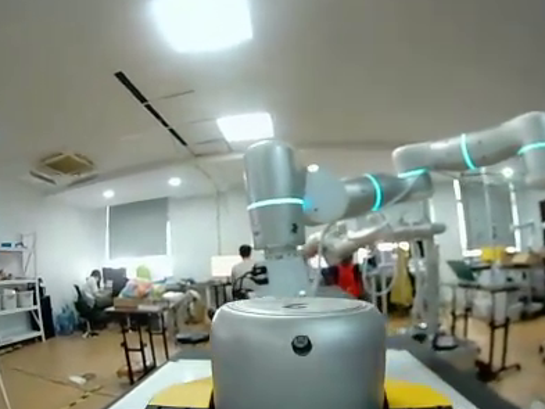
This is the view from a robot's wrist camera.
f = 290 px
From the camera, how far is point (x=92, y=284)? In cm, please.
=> About 432.2 cm.
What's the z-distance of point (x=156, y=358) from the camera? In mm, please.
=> About 2523 mm.
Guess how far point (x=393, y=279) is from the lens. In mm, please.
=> About 3880 mm.
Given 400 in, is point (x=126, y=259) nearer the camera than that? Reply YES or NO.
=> YES.
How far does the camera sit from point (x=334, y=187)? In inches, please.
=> About 22.4 in.
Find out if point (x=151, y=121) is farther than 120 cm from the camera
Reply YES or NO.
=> YES.
